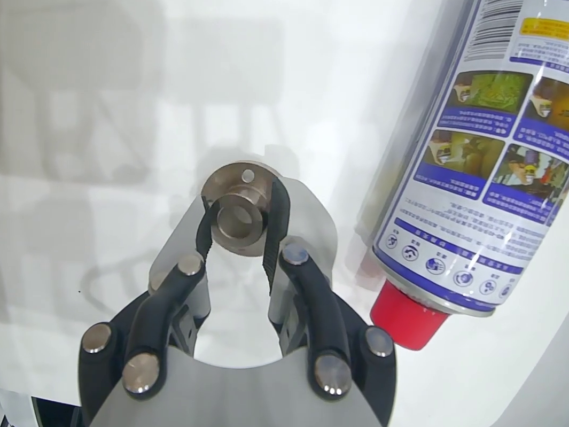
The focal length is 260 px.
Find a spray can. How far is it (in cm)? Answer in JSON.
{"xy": [505, 139], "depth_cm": 10.1}
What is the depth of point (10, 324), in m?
0.188
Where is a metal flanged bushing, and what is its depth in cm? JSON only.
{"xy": [241, 186], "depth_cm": 12.5}
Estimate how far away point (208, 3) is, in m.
0.137
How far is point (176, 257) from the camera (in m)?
0.093
